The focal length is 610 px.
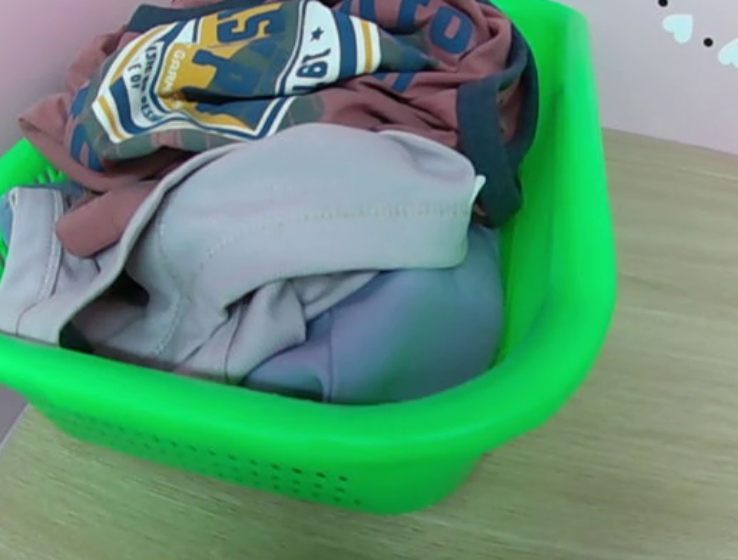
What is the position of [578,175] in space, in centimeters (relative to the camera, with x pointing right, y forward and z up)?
(6.5, 18.0, 3.4)

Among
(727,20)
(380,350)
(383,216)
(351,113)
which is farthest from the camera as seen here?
(727,20)

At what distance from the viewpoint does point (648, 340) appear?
0.251 m

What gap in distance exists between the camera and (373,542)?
0.630 feet

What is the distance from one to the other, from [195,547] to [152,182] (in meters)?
0.134

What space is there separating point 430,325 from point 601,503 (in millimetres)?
91

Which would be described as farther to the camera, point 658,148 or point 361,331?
point 658,148

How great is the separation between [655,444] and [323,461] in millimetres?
155

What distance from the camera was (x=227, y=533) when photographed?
198 millimetres

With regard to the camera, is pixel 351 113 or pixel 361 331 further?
pixel 351 113

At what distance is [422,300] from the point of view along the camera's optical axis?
0.191 metres

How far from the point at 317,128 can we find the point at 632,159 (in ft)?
0.856

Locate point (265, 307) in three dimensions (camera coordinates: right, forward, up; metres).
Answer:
(-0.032, 0.185, -0.008)

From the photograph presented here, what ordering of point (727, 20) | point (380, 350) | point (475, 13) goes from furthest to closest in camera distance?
point (727, 20), point (475, 13), point (380, 350)

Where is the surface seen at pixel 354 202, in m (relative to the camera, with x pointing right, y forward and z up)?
(-0.005, 0.199, 0.026)

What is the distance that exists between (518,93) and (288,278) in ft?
0.475

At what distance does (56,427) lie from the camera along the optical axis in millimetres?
240

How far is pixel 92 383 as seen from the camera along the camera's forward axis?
0.130m

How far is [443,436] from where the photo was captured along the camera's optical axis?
112 millimetres

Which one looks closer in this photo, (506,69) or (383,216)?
(383,216)

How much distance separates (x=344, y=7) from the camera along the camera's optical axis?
0.243m

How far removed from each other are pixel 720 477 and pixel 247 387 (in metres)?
0.176

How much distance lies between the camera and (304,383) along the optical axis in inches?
6.85
